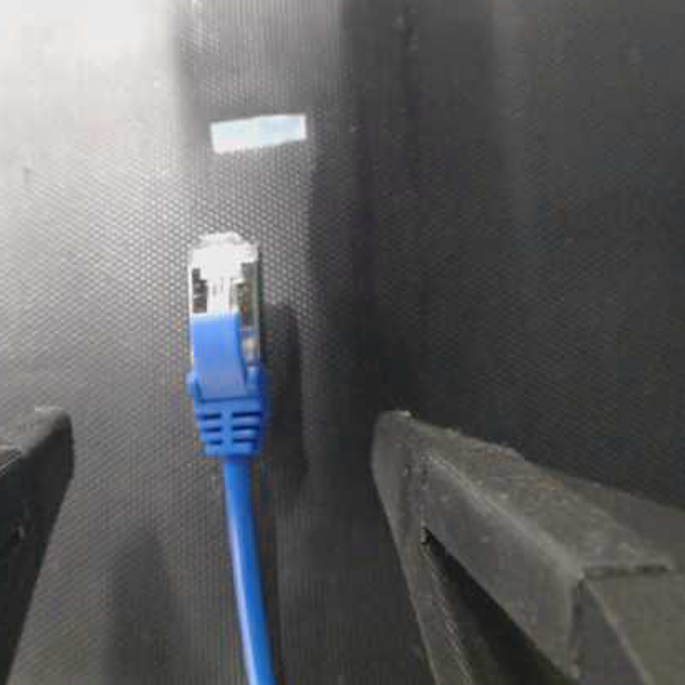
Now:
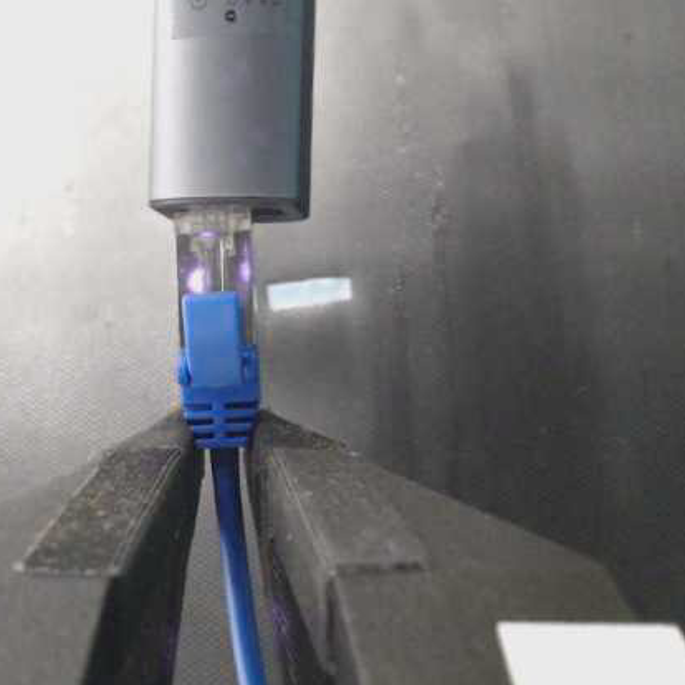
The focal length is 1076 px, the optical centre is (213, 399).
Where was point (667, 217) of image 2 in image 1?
[673, 43]
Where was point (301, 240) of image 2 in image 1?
[251, 71]
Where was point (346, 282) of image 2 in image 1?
[301, 119]
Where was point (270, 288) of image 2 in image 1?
[214, 128]
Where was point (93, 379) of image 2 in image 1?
[9, 234]
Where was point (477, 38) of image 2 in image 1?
out of view
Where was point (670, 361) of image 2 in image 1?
[672, 210]
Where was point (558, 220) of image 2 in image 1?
[547, 47]
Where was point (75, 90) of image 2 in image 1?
out of view
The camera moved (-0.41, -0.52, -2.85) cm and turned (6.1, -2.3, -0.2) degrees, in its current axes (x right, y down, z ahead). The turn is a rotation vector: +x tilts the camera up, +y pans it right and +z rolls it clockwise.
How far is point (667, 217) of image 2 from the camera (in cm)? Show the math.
Match in image 1: (673, 43)
Lens distortion: small
Without the rotation = (673, 43) rotated by (-6.1, 2.3, 0.2) degrees = (712, 163)
Disparity in y = 163 − 217 = -54 px
Pixels from centre = 163 − 399 = -236 px
Depth = (focal length × move down − pixels from centre × move ahead) / disparity = (1076 × (-0.52) − (-236) × (-2.85)) / (-54) = (-559.52 − 672.6) / (-54) = -1232.12 / (-54) = 22.8 cm
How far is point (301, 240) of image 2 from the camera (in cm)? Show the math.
Match in image 1: (251, 71)
Lens distortion: small
Without the rotation = (251, 71) rotated by (-6.1, 2.3, 0.2) degrees = (294, 192)
Disparity in y = 192 − 240 = -48 px
Pixels from centre = 192 − 399 = -207 px
Depth = (focal length × move down − pixels from centre × move ahead) / disparity = (1076 × (-0.52) − (-207) × (-2.85)) / (-48) = (-559.52 − 589.95) / (-48) = -1149.47 / (-48) = 23.9 cm
